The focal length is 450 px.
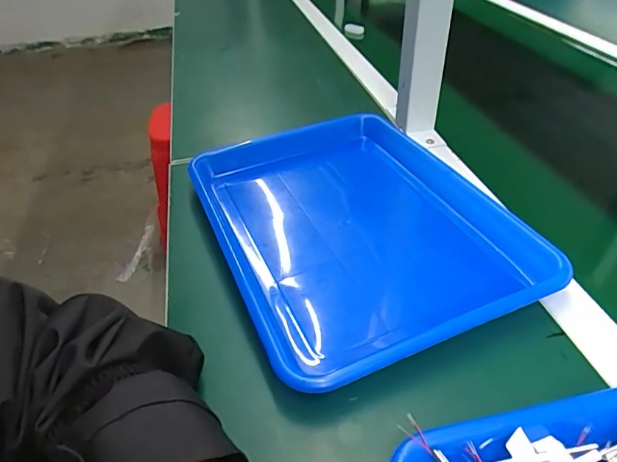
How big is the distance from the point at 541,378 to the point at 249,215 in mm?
297

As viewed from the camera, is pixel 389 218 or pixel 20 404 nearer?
pixel 20 404

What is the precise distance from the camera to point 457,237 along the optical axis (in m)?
0.427

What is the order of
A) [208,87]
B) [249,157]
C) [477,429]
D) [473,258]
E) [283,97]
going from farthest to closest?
[208,87] → [283,97] → [249,157] → [473,258] → [477,429]

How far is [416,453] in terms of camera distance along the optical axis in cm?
25.6

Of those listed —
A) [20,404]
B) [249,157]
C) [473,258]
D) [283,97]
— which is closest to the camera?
[20,404]

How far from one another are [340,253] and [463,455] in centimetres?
20.3

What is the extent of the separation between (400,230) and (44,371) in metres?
0.330

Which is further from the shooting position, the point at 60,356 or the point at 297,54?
the point at 297,54

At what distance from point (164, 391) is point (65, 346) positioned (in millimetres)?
72

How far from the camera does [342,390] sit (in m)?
0.309

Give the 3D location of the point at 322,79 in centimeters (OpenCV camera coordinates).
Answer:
(2.4, -24.9, 74.4)

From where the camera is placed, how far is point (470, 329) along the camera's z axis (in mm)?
319

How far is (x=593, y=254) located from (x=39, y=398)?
3.133 ft

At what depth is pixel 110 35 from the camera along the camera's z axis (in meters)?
2.452

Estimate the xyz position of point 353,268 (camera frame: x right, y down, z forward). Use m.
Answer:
(0.040, 0.034, 0.404)

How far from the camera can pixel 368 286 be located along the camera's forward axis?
1.279 ft

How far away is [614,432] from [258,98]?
0.719m

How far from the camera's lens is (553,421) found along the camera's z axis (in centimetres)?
26.7

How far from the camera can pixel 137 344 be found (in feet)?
0.919

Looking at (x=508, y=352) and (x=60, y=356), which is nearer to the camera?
(x=60, y=356)

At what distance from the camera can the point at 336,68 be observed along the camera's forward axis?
2.494 feet

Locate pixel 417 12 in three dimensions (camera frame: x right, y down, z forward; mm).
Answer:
(124, -250, 516)
